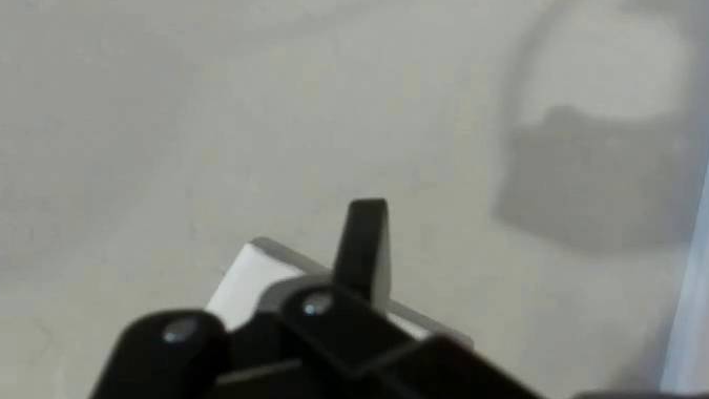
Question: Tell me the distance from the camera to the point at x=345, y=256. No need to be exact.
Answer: 132 mm or so.

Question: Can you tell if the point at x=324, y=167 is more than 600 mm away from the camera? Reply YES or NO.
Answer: NO.

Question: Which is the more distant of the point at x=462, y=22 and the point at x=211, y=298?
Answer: The point at x=462, y=22.

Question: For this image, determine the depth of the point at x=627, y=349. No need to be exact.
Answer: Close to 266 mm.

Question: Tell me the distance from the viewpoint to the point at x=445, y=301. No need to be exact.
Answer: About 260 mm from the camera.

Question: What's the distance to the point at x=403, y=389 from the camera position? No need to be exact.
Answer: About 90 mm from the camera.

